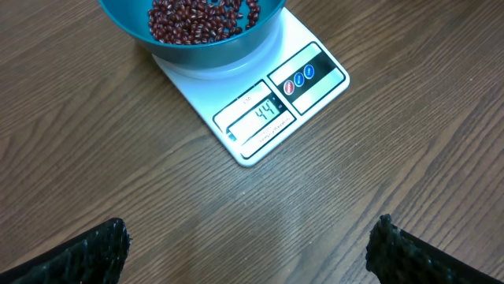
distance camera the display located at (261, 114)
25.9 centimeters.
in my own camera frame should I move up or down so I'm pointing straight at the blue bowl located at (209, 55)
Up.
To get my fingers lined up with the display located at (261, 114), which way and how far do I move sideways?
Right 0.9 centimeters.
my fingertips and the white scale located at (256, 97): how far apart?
18.5 centimeters.
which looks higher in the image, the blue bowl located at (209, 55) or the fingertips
The blue bowl located at (209, 55).
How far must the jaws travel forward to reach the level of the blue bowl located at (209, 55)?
14.4 centimeters.
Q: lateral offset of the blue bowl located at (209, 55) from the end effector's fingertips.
Left 3.5 centimeters.
